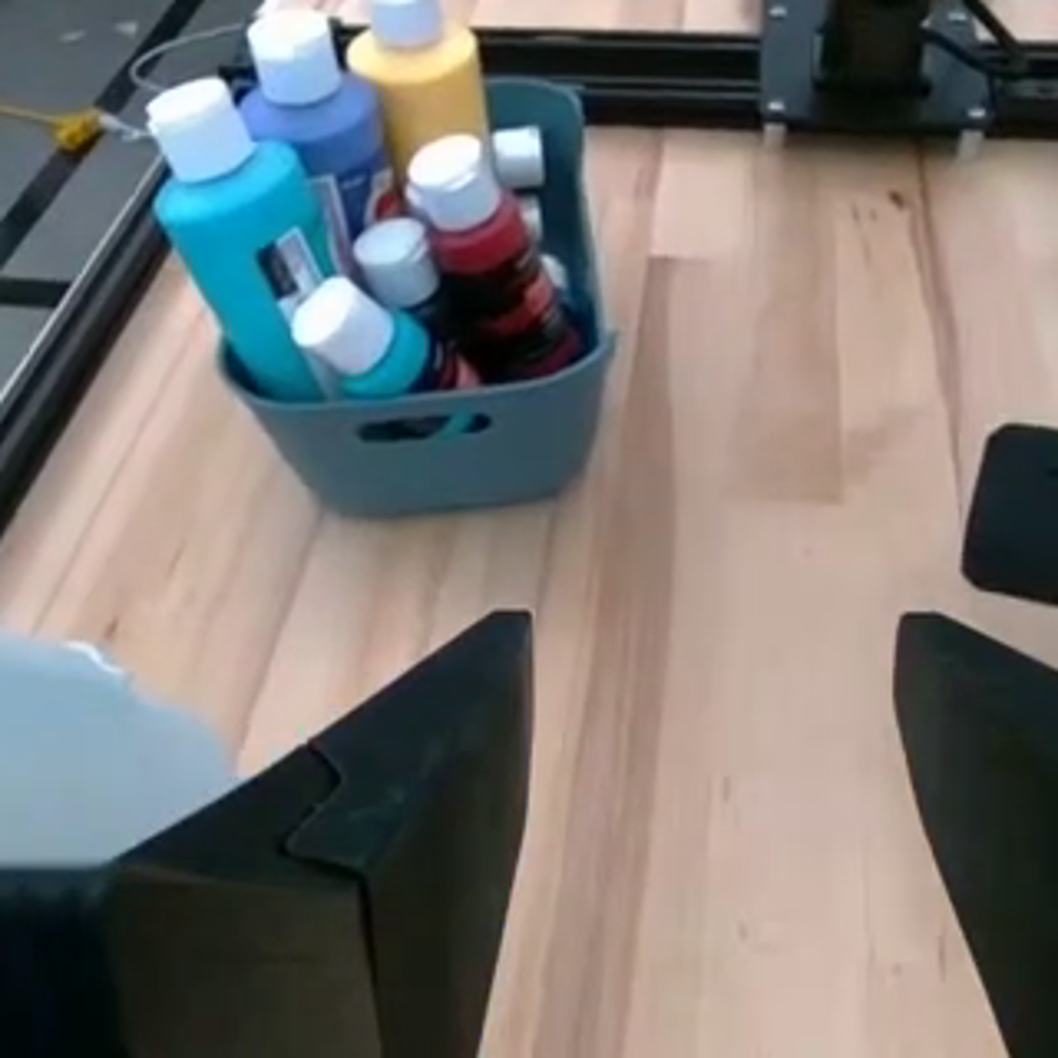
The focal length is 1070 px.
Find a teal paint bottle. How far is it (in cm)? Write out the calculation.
Pixel: (236, 206)
Edges: (190, 271), (320, 206)
Span in pixels = √((320 - 190)² + (271 - 206)²) = 145 px
Real span ≈ 4.7 cm
Distance = focal length · real span / span in pixels = 1070 · 4.7 / 145 = 34.7 cm
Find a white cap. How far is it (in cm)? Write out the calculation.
Pixel: (193, 114)
Edges: (179, 88), (220, 175)
Span in pixels = √((220 - 179)² + (175 - 88)²) = 96 px
Real span ≈ 2.9 cm
Distance = focal length · real span / span in pixels = 1070 · 2.9 / 96 = 32.3 cm
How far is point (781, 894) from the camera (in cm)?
33.3
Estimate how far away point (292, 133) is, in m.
0.369
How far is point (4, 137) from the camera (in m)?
2.193
